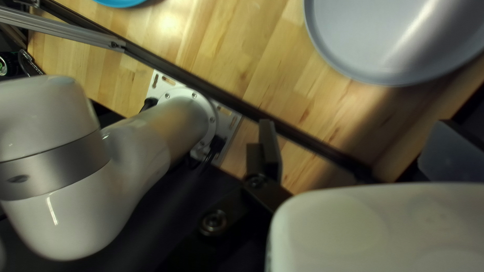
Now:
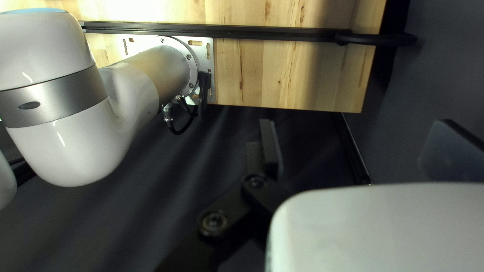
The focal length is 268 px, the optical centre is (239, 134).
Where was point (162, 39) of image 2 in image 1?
[194, 94]
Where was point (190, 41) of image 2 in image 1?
[219, 107]
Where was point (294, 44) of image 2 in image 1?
[314, 155]
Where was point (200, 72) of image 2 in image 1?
[216, 136]
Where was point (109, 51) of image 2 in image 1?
[138, 75]
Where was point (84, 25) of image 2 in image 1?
[125, 46]
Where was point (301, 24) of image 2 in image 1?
[329, 142]
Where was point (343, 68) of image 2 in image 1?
hidden
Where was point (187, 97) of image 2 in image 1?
[193, 152]
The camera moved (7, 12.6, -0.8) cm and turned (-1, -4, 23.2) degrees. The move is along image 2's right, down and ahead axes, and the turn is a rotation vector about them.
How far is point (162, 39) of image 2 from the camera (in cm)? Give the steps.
In image 1: (194, 94)
Lens distortion: small
With the camera's turn undone = (194, 94) rotated by (1, 4, -23.2) degrees = (200, 107)
Shift in y = 107 - 39 = 68 px
Pixels from centre = 107 - 134 = -27 px
Depth = (focal length * move down - pixels from centre * move ahead) / shift = (268 * 12.6 - (-27) * (-0.8)) / 68 = (3376.8 - 21.6) / 68 = 3355.2 / 68 = 49.3 cm
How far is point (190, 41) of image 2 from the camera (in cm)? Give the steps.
In image 1: (219, 107)
Lens distortion: small
With the camera's turn undone = (219, 107) rotated by (1, 4, -23.2) degrees = (227, 109)
Shift in y = 109 - 41 = 68 px
Pixels from centre = 109 - 134 = -25 px
Depth = (focal length * move down - pixels from centre * move ahead) / shift = (268 * 12.6 - (-25) * (-0.8)) / 68 = (3376.8 - 20) / 68 = 3356.8 / 68 = 49.4 cm
